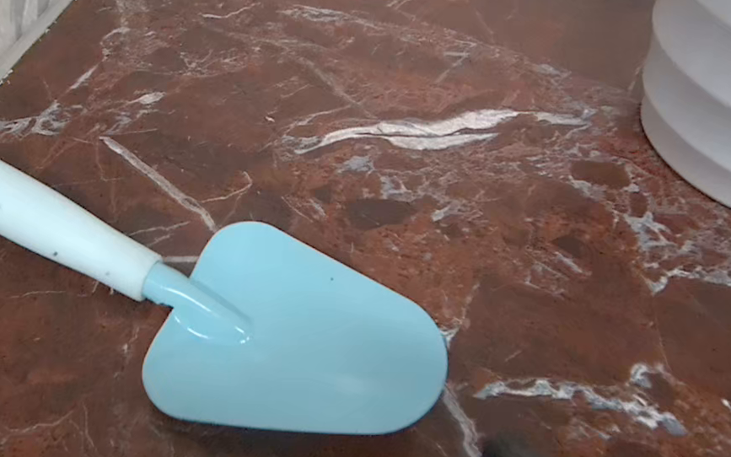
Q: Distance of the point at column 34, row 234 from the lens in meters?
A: 0.193 m
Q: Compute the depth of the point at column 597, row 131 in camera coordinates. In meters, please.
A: 0.278 m
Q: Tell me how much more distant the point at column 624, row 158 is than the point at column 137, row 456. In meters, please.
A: 0.096 m
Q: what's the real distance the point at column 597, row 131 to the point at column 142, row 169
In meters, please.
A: 0.197 m
